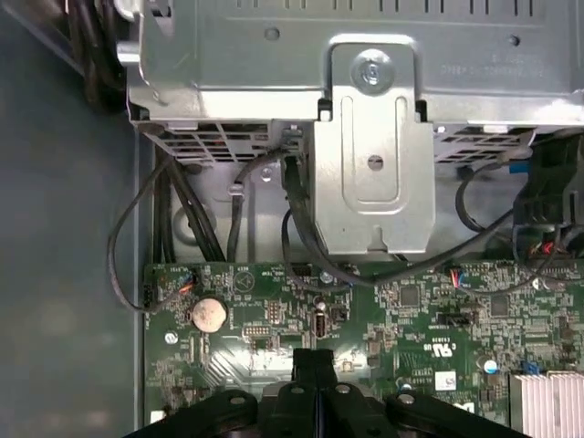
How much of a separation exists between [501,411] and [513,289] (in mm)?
77

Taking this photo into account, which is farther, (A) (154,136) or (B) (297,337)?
(B) (297,337)

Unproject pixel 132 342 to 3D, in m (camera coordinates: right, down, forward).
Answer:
(-0.091, 0.069, 0.208)

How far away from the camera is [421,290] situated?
0.740 feet

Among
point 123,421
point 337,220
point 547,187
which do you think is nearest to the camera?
point 337,220

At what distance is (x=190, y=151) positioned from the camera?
19.7 cm

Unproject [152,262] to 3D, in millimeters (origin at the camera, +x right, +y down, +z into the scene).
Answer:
(-86, 25, 226)

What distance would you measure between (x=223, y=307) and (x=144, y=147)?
10.7cm

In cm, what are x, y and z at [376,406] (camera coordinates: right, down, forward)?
(2.4, 5.0, 9.8)

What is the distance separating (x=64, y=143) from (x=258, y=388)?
16.6 cm

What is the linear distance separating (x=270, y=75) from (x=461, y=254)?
0.15 meters

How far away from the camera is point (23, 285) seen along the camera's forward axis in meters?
0.12

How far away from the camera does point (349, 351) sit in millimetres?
222

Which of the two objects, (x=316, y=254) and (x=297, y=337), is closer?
(x=316, y=254)

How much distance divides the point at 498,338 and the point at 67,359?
0.777 feet

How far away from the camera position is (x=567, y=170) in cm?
15.8

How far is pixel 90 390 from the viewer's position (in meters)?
0.16

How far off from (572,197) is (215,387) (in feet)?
0.68

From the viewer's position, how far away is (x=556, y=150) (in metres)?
0.17

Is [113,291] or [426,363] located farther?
[426,363]

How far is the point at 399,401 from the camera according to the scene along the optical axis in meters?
0.10

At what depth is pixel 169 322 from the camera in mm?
218

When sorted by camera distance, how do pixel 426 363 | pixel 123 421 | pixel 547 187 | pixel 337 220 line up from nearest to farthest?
pixel 337 220 → pixel 547 187 → pixel 123 421 → pixel 426 363
